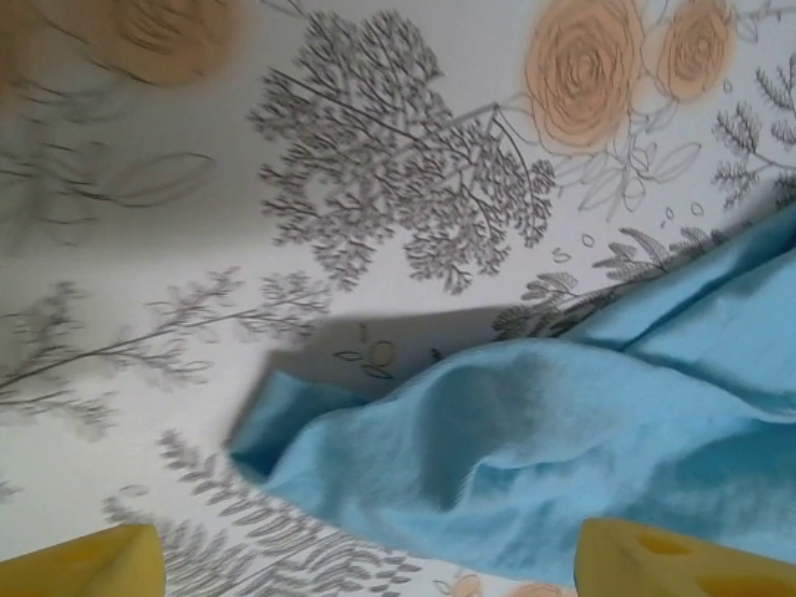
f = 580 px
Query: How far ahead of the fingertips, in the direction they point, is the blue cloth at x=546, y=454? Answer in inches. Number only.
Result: 2.2
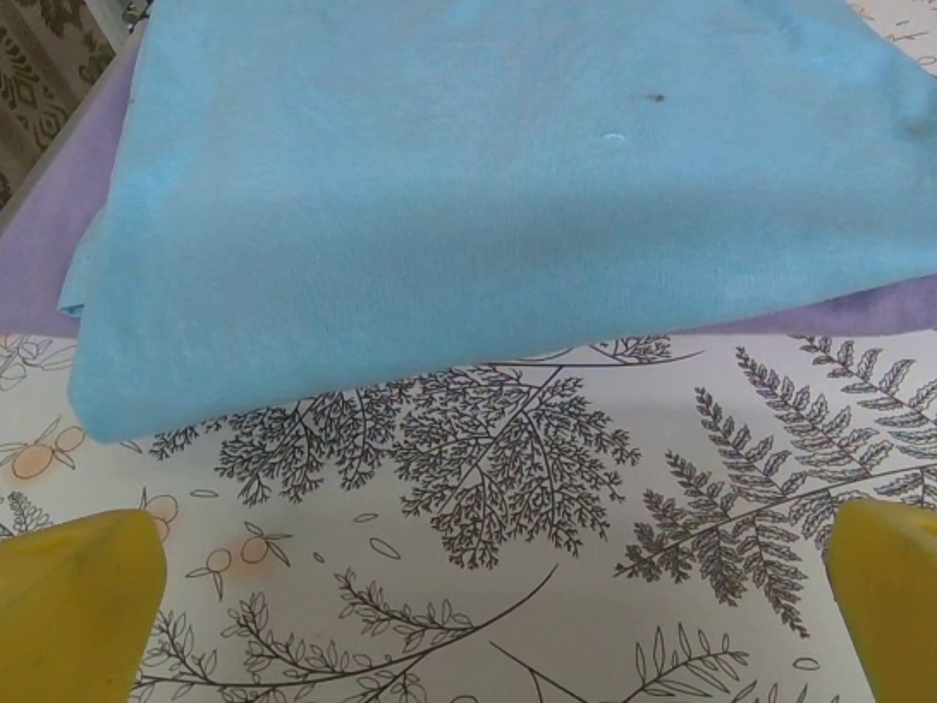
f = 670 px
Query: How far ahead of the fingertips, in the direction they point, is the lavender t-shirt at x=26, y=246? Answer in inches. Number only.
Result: 5.1
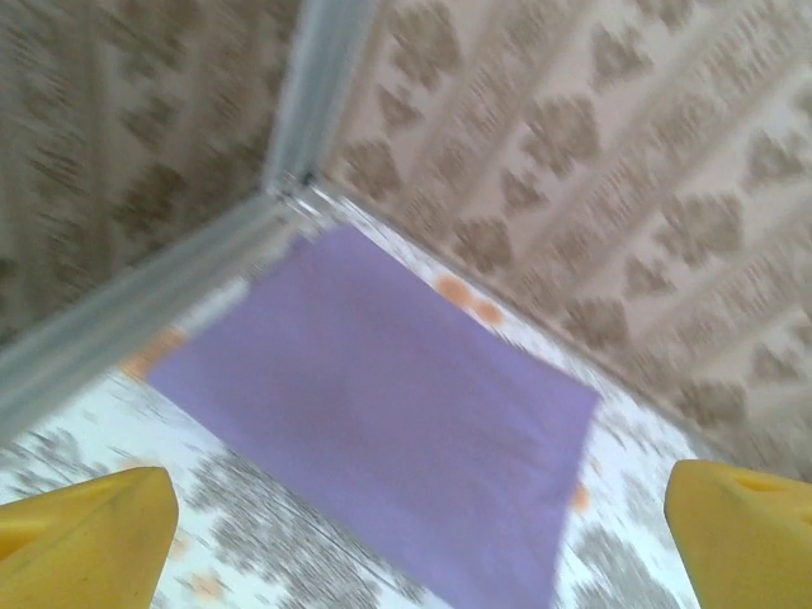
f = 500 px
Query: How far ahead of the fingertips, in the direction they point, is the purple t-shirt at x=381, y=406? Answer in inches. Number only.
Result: 8.3
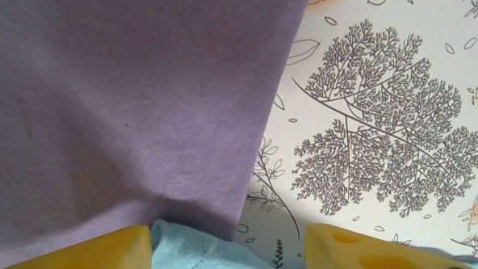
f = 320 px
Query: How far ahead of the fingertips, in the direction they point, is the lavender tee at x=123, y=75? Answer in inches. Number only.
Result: 0.6
